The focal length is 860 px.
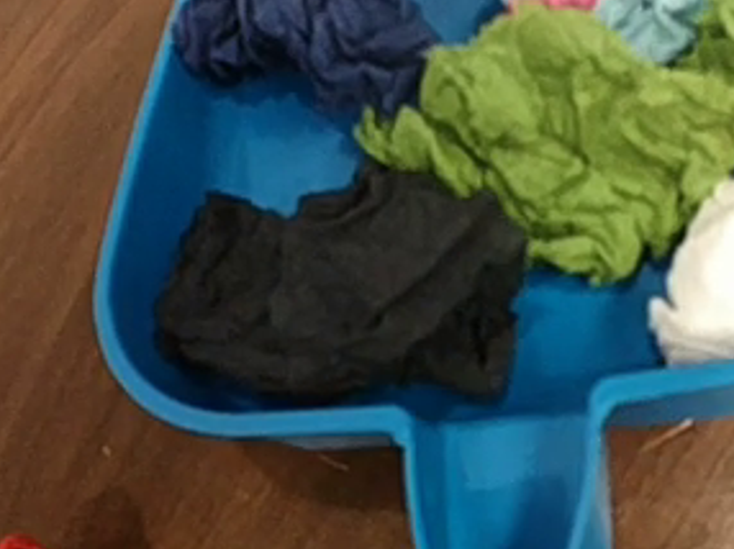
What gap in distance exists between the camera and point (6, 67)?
0.180 metres

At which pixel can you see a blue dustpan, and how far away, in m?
(550, 363), 0.115 m

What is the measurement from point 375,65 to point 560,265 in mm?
39

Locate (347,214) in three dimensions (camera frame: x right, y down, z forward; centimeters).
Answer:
(-0.3, -0.8, 11.2)

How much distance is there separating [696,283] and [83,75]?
0.133 metres

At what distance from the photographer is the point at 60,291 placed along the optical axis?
0.162 meters

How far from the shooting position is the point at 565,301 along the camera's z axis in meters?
0.117

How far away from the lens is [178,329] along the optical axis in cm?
11.5

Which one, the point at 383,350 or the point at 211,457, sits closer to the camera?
the point at 383,350

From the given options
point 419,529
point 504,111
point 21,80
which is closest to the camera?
point 419,529

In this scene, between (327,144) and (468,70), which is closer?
(468,70)

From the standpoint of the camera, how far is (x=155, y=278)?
12.4 centimetres

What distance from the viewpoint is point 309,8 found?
0.126m

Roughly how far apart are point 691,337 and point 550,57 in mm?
38

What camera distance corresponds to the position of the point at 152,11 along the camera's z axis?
172mm

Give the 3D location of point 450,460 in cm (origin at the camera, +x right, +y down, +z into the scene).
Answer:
(0.9, 2.1, 9.6)

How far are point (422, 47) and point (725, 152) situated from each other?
0.046m

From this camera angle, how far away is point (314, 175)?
0.141 meters
